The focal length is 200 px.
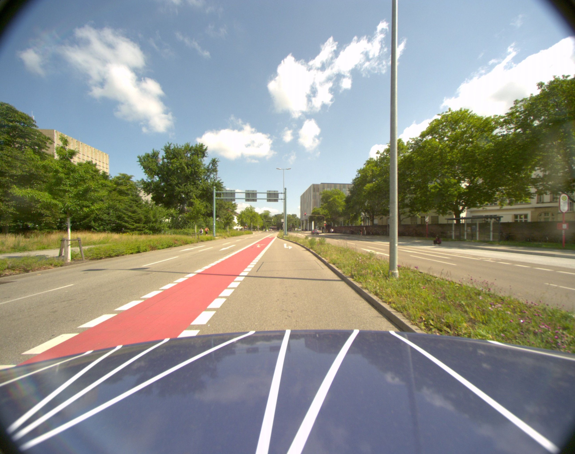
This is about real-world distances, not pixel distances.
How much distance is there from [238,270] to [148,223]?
28.1 m

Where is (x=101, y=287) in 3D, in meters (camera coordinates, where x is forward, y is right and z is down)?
(6.31, -5.83, 1.82)

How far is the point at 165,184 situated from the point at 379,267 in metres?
38.7

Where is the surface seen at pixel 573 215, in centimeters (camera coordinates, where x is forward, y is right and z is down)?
(3646, 5139, -243)

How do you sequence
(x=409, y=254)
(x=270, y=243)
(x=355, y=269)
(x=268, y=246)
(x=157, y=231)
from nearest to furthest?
(x=355, y=269)
(x=409, y=254)
(x=268, y=246)
(x=270, y=243)
(x=157, y=231)

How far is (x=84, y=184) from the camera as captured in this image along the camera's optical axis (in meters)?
10.4

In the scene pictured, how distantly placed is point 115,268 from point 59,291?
3.75 meters

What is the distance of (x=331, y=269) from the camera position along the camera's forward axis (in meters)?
7.53

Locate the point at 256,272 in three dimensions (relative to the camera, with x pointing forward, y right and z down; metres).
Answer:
(7.93, -1.27, 1.70)

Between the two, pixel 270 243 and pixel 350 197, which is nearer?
pixel 270 243

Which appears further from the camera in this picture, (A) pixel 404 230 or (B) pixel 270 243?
(A) pixel 404 230

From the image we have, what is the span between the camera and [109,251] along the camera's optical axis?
11.5m

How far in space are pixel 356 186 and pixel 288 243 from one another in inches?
1266

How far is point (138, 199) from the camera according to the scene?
95.5 ft

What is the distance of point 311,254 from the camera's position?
12.5 m

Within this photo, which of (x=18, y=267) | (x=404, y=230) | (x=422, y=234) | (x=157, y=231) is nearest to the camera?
(x=18, y=267)

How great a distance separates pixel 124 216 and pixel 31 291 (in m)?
26.5

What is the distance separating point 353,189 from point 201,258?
1657 inches

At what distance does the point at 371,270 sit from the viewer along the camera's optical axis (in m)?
6.37

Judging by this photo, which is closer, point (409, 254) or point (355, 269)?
point (355, 269)

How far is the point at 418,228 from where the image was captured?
34661mm

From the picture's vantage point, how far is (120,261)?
37.4 ft

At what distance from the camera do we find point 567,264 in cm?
963
